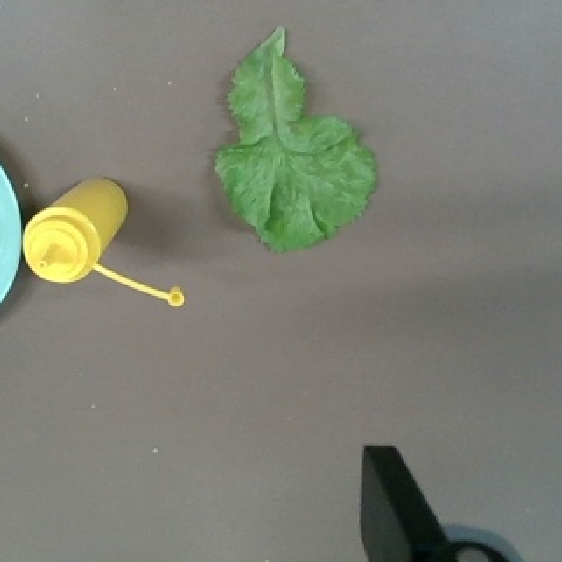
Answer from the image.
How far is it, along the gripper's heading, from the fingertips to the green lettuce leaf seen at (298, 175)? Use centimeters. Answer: 37.8 centimeters
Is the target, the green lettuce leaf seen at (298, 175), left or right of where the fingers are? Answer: right
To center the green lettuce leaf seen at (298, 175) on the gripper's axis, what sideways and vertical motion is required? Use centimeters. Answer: right 8.0 centimeters, up 4.7 centimeters
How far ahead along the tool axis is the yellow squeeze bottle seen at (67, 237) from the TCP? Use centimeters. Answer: 23.9 centimeters
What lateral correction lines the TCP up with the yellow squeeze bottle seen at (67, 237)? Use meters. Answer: left 0.074 meters
